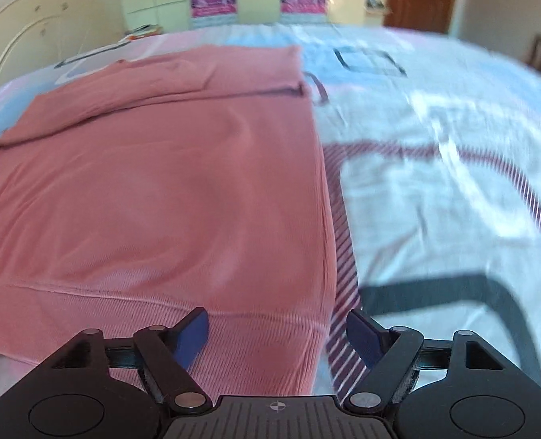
Out of the point at <248, 234> and the point at <453, 31>, which one is the farther away? Answer: The point at <453, 31>
Taking depth into account, what's the distance between the point at <295, 87> and the point at <271, 137>? Answer: ~129 mm
The point at <271, 137> further away than the point at <342, 324>? (yes/no) Answer: Yes
I want to know how far the point at <232, 118> is from the camera. Answer: ~325 mm
